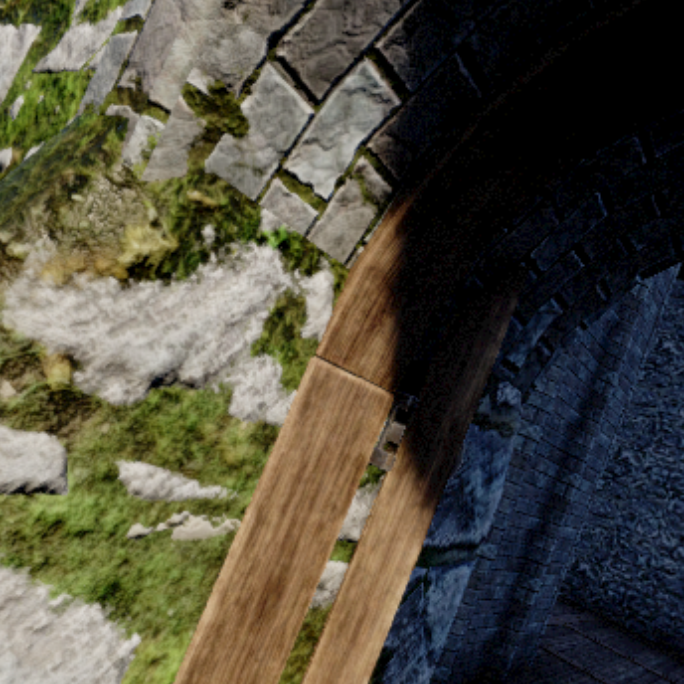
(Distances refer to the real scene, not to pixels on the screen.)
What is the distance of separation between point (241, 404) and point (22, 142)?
3.02ft

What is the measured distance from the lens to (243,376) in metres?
1.59

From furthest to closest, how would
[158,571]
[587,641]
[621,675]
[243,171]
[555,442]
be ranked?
[587,641], [621,675], [555,442], [158,571], [243,171]

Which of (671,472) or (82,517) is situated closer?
(82,517)

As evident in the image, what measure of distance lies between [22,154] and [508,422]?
198cm

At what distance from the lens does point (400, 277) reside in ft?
6.08

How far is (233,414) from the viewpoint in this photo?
1592 millimetres

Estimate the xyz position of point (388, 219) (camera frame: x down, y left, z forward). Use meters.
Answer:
(-0.33, -0.14, 1.74)

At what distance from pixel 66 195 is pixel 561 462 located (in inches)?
315

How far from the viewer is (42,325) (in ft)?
4.07

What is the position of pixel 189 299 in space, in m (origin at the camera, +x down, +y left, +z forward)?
(-0.09, 0.32, 1.43)

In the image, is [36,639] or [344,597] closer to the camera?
[36,639]

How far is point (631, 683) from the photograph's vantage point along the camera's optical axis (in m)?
10.5

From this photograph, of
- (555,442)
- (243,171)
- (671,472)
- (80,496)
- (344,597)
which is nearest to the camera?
(80,496)

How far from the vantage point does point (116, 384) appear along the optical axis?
53.4 inches

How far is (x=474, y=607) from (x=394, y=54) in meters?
7.06

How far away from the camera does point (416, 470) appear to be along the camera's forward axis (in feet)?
6.68

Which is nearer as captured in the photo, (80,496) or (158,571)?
(80,496)

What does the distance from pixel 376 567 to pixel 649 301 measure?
8.72 metres

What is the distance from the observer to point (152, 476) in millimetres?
1466

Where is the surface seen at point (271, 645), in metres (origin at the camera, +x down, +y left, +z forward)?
(0.90, 0.20, 1.88)

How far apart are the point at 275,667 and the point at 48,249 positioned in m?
1.38

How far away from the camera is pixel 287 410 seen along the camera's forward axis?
1.72 metres
